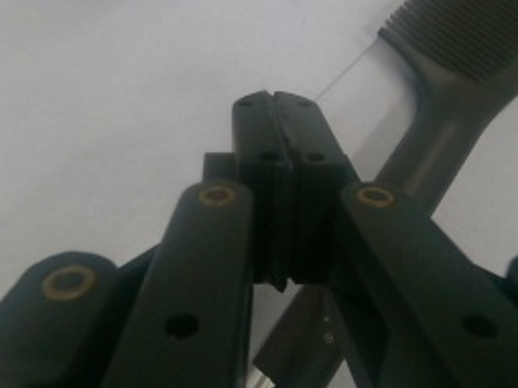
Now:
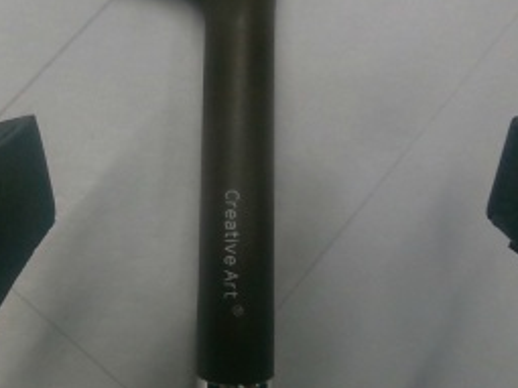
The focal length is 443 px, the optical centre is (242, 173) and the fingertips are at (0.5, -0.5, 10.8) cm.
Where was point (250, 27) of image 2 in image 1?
[453, 136]
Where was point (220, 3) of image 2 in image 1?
[440, 103]
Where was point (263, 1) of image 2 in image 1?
[473, 126]
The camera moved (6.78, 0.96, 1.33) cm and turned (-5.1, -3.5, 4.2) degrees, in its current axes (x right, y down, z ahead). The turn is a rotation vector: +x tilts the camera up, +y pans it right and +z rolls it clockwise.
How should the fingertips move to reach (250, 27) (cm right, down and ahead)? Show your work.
Same point in image 1: (453, 136)
Lens distortion: small
Without the rotation = (453, 136) rotated by (5.1, 3.5, -4.2) degrees = (485, 77)
Shift in x = 485 − 250 = 235 px
Pixels from centre = 485 − 242 = 243 px
Depth = (focal length × move right − pixels from centre × move ahead) ÷ shift = (443 × 6.78 − 243 × 1.33) ÷ 235 = (3003.54 − 323.19) ÷ 235 = 2680.35 ÷ 235 = 11.4 cm
Right of the camera = (x − centre x) × depth ÷ focal length = (250 − 242) × 11.4 ÷ 443 = 0.2 cm
Down from the camera = (y − centre y) × depth ÷ focal length = (27 − 173) × 11.4 ÷ 443 = -3.8 cm
Offset = (right, down, depth) − fingertips = (0.2, -3.8, 11.4) − (0.5, -0.5, 10.8) = (-0.3, -3.3, 0.6) cm
Would closing now pinch that exact spot? no
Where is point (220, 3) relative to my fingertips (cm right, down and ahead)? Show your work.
Same point in image 1: (440, 103)
Lens distortion: small
Without the rotation = (440, 103) rotated by (5.1, 3.5, -4.2) degrees = (470, 43)
Shift in x = 470 − 220 = 250 px
Pixels from centre = 470 − 242 = 228 px
Depth = (focal length × move right − pixels from centre × move ahead) ÷ shift = (443 × 6.78 − 228 × 1.33) ÷ 250 = (3003.54 − 303.24) ÷ 250 = 2700.3 ÷ 250 = 10.8 cm
Right of the camera = (x − centre x) × depth ÷ focal length = (220 − 242) × 10.8 ÷ 443 = -0.5 cm
Down from the camera = (y − centre y) × depth ÷ focal length = (3 − 173) × 10.8 ÷ 443 = -4.1 cm
Offset = (right, down, depth) − fingertips = (-0.5, -4.1, 10.8) − (0.5, -0.5, 10.8) = (-1.0, -3.6, 0.0) cm
Would closing now pinch that exact spot? no
